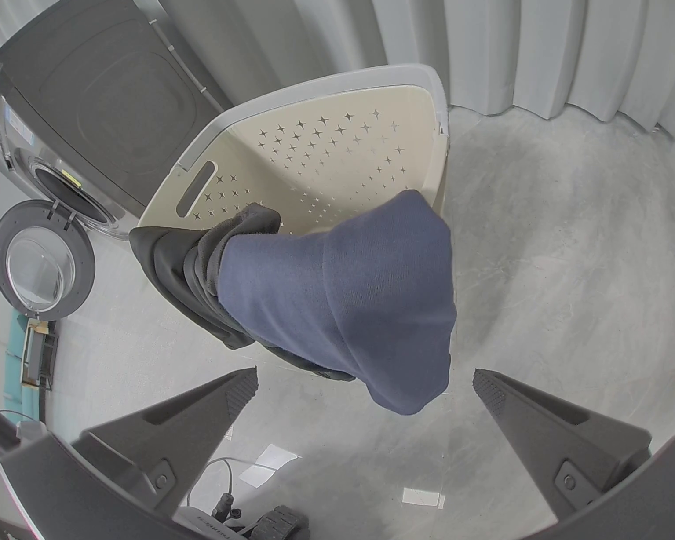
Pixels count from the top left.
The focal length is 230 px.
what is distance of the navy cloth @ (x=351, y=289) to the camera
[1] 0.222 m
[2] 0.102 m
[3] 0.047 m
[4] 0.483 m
[2]
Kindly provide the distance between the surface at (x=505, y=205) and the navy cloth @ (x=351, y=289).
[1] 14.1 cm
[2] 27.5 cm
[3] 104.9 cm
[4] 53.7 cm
[4]
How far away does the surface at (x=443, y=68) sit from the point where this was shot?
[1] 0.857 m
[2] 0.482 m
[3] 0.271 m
[2]
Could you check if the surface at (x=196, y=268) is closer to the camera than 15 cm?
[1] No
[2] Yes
[1]
